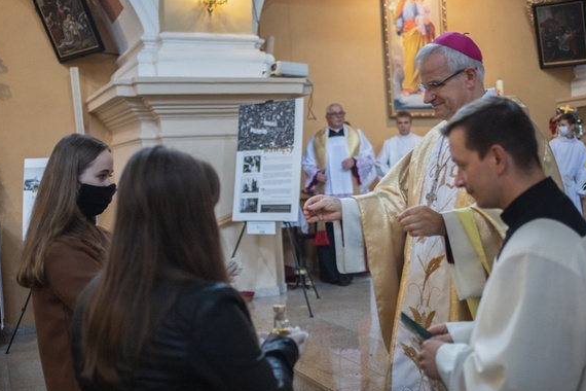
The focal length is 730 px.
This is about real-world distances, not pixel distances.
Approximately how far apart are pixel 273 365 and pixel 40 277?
95cm

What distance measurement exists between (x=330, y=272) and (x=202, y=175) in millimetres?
6126

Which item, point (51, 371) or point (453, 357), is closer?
point (453, 357)

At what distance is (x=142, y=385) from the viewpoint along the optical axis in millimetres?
1341

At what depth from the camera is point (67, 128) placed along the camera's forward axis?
691 cm

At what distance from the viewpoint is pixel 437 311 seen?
2543 millimetres

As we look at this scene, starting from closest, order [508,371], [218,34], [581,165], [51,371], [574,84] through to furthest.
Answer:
[508,371], [51,371], [218,34], [581,165], [574,84]

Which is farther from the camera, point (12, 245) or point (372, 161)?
point (372, 161)

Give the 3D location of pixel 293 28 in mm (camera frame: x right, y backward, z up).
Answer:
(8, -8415, 1906)

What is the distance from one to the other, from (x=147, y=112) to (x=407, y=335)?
4.10 m

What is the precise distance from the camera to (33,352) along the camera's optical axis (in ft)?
18.9

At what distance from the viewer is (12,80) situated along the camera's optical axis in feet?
22.1

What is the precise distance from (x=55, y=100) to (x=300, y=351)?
5.85m

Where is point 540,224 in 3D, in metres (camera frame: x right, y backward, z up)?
(0.51, -1.50, -0.06)

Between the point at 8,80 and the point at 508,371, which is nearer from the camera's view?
the point at 508,371

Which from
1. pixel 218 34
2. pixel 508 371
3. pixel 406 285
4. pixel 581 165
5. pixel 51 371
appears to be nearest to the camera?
pixel 508 371

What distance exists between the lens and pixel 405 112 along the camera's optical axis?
8133 millimetres

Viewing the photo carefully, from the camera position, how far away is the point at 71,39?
265 inches

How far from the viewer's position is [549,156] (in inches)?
88.7

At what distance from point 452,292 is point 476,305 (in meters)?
0.25

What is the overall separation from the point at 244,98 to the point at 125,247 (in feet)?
16.2

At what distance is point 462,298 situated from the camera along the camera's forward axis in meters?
2.17

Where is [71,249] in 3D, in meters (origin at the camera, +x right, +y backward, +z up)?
(-0.64, -2.15, -0.16)
